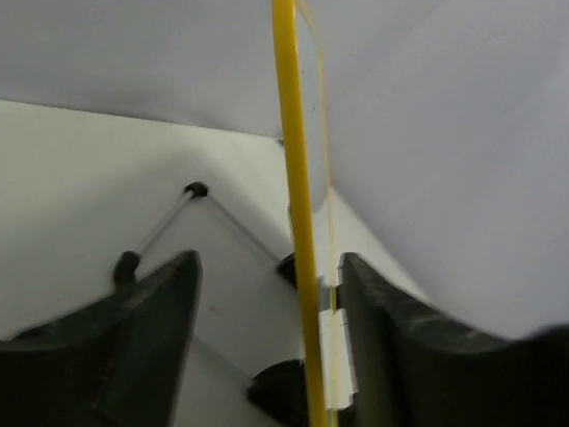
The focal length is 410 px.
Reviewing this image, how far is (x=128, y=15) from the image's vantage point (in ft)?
0.819

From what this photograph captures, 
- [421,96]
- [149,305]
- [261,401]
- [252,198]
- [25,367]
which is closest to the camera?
[25,367]

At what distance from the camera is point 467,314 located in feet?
2.707

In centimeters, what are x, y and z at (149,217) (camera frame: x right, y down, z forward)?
(-8.4, 0.2, 25.4)

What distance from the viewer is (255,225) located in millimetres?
372

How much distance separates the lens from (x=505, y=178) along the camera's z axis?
2.545 ft

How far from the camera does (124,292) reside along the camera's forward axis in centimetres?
10.3

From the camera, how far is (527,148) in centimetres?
75.9

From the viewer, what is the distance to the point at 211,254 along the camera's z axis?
0.923ft

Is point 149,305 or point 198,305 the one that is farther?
point 198,305

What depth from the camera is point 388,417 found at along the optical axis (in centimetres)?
7.8

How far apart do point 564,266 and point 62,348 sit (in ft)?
2.980

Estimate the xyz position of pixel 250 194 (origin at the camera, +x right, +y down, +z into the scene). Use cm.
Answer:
(-3.5, -1.9, 41.5)

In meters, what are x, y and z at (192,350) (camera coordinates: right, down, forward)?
(-0.047, 0.070, 0.207)

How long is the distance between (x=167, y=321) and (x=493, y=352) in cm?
8.9

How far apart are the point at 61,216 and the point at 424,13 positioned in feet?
2.423

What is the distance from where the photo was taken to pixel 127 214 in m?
0.239

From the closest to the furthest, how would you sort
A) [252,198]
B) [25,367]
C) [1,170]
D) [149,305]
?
1. [25,367]
2. [149,305]
3. [1,170]
4. [252,198]

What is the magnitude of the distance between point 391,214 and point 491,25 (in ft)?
1.293

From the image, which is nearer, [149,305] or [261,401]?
[149,305]

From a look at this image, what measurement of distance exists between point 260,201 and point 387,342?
0.352 m

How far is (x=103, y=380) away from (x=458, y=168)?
820 mm

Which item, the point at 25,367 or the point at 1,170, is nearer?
the point at 25,367
